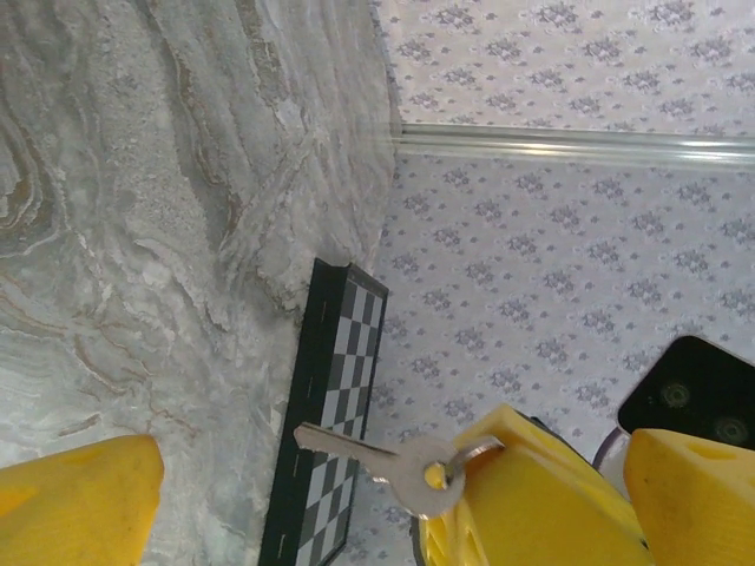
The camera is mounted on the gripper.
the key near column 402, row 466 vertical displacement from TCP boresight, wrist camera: Down 1 cm
